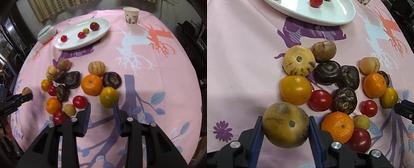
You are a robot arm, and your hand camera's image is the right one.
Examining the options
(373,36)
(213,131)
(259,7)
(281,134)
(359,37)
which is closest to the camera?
(281,134)

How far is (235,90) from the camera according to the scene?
16.0 cm

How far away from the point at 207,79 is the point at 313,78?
0.157 meters

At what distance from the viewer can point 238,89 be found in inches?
6.40

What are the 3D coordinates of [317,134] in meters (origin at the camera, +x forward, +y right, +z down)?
(0.092, 0.006, 0.035)

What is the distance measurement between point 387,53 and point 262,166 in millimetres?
387

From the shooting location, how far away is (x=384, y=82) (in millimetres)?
227

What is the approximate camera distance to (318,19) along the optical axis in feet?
0.743

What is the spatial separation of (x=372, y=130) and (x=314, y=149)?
0.588 feet

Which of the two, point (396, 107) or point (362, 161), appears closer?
point (362, 161)

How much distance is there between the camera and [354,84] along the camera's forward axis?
0.218 m

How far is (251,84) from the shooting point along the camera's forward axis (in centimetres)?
17.2

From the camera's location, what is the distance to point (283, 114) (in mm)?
101

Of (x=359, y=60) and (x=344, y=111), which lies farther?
(x=359, y=60)

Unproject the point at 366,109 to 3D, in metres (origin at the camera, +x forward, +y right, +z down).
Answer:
(0.214, 0.095, 0.043)

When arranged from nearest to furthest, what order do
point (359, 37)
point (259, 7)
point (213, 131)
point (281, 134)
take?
point (281, 134)
point (213, 131)
point (259, 7)
point (359, 37)

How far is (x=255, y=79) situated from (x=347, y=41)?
209mm

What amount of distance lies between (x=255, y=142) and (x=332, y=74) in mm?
146

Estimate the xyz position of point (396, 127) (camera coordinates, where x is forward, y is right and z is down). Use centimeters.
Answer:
(25.3, 19.9, 9.4)

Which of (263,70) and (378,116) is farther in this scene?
(378,116)

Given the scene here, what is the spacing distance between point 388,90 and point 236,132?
10.50 inches

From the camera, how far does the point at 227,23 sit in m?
0.191

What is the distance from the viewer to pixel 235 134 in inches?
5.52
